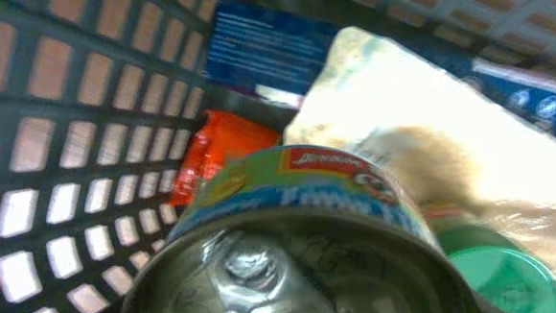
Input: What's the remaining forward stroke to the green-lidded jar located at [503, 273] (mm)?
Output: The green-lidded jar located at [503, 273] is 42 mm ahead.
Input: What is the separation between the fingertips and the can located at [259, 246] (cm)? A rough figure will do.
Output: Approximately 3 cm.
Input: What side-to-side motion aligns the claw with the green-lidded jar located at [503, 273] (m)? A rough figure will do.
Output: 0.10 m to the right, more or less.
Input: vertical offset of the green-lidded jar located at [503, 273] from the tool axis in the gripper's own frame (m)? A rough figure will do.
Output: The gripper's vertical error to the green-lidded jar located at [503, 273], expressed in its own frame, is 0.03 m down.
